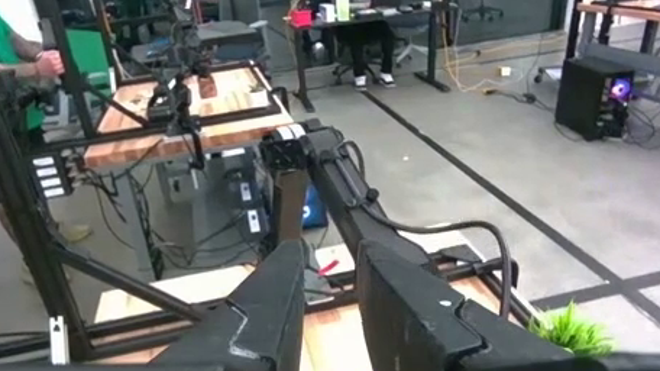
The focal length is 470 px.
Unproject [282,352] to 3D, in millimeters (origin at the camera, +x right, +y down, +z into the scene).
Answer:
(-6, 23, 63)

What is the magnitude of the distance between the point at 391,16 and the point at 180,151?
3347 mm

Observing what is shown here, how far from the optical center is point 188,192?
9.573 feet

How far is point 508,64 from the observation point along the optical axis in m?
5.208

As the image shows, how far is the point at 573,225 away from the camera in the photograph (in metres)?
2.548

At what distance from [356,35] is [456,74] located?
1154 mm

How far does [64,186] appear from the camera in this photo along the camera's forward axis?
1.706 meters

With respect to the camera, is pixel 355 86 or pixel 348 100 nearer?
pixel 348 100

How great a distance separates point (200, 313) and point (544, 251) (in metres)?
2.023

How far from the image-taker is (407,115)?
13.916 ft

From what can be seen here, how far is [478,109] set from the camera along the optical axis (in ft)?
13.913

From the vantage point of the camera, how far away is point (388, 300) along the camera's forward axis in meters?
0.090

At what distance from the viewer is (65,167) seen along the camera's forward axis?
1.682 metres

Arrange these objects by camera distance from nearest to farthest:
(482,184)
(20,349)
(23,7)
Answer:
(20,349)
(482,184)
(23,7)

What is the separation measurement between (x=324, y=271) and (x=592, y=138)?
3.184 m

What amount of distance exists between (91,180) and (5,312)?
939 millimetres

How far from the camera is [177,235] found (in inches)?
94.60

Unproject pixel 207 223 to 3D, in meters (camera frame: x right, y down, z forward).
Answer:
(-0.605, 0.188, 2.290)

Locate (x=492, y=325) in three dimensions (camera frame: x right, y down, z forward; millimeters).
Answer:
(24, 20, 70)

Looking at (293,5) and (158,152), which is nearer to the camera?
(158,152)

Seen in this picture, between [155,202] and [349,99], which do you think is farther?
[349,99]

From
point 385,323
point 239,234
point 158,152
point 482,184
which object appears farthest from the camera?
point 482,184

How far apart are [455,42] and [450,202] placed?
10.492 ft
